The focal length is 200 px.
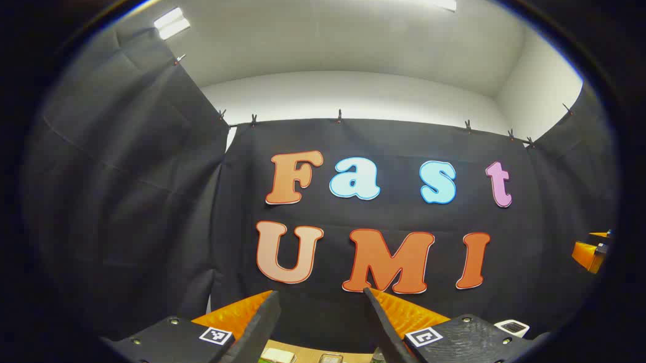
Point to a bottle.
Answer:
(378, 360)

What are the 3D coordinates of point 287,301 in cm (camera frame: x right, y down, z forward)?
(-14.4, 55.3, 65.8)

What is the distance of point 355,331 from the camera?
560 millimetres

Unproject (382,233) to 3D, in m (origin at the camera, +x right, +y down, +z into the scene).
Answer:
(0.236, 0.231, 0.728)

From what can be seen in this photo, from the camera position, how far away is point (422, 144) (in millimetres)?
883

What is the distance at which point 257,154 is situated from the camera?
101.7 centimetres

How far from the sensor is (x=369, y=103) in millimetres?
1606

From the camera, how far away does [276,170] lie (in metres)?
0.94

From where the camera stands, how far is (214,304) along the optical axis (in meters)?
0.64

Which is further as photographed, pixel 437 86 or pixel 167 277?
pixel 437 86

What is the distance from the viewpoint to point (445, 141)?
34.33 inches

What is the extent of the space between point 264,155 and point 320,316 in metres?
0.91

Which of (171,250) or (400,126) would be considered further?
(400,126)

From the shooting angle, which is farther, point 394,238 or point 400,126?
point 400,126

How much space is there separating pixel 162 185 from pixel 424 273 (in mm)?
1067

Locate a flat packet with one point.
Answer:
(277, 357)

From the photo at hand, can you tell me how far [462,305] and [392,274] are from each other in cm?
40.8

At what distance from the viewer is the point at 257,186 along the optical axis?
920mm

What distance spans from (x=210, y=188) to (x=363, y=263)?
0.78 meters
